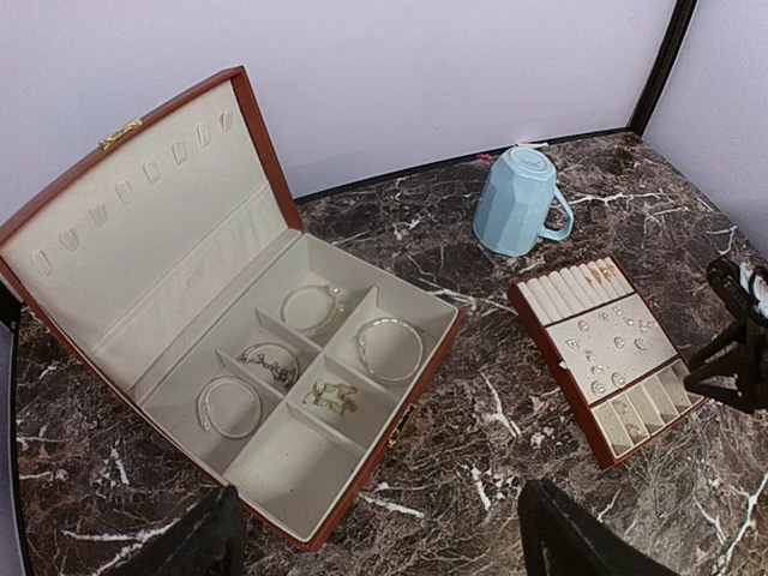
Coming at the blue mug from the side nearest the gripper: is that from the right or left in the image? -> Left.
Which direction, left or right, would you tug the blue mug to get it farther from the middle of the image? -> Right.
